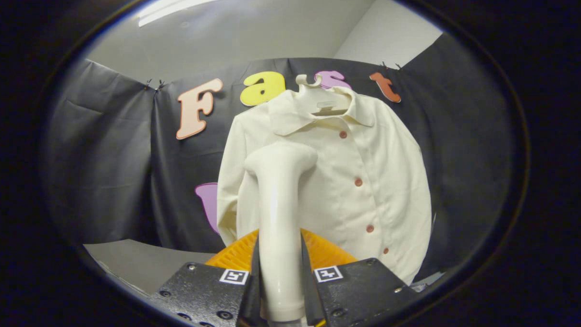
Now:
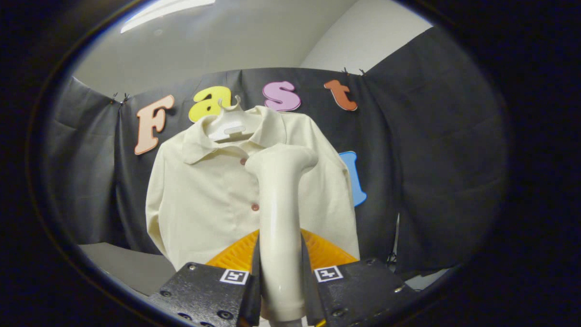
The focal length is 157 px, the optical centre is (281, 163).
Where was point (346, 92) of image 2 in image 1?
[389, 85]
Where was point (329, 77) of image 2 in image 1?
[372, 70]
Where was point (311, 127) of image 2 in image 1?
[388, 110]
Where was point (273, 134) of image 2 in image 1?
[363, 112]
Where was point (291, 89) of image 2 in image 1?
[342, 78]
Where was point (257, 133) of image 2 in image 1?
[352, 109]
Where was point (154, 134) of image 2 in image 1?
[201, 118]
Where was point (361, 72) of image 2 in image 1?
[397, 66]
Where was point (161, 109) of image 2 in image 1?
[207, 93]
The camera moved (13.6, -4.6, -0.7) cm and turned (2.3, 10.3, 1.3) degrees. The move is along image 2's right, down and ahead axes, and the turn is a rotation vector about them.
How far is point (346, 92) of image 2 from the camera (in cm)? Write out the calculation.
Match in image 1: (389, 85)
Lens distortion: too large to triangulate
Depth by eye ≈ 89.4 cm
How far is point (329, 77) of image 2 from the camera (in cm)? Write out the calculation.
Match in image 1: (372, 70)
Lens distortion: too large to triangulate
Depth by eye ≈ 91.2 cm
